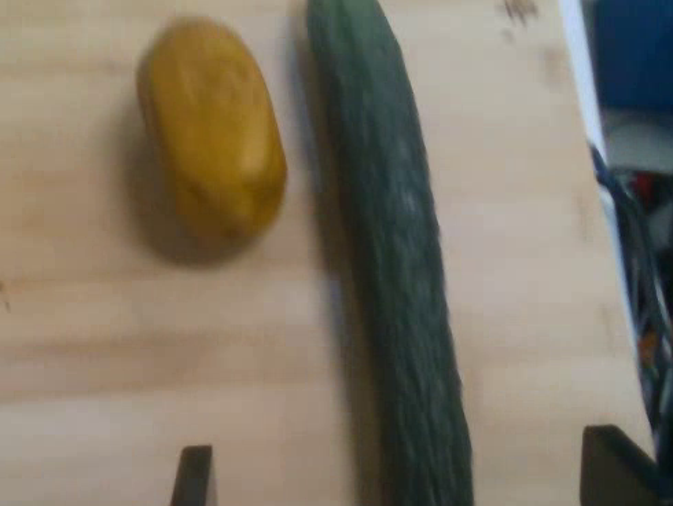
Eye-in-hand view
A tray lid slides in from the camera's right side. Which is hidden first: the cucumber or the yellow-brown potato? the cucumber
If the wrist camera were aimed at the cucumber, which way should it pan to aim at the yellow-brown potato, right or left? left
